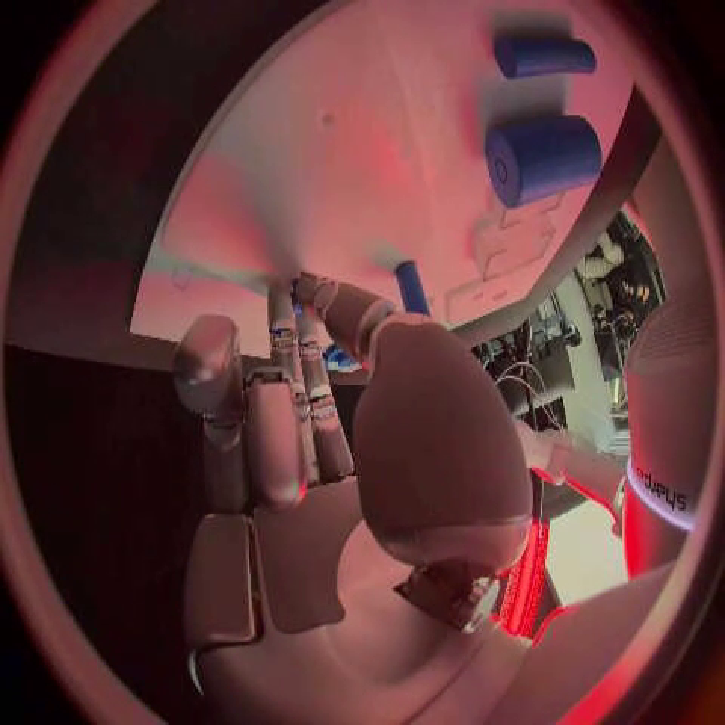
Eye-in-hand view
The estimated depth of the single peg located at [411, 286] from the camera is 12.9 cm.
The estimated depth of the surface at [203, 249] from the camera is 8.6 cm.
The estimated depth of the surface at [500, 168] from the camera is 6.7 cm.
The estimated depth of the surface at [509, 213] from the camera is 10.2 cm.
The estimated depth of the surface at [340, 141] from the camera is 6.5 cm.
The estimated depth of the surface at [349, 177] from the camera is 8.0 cm.
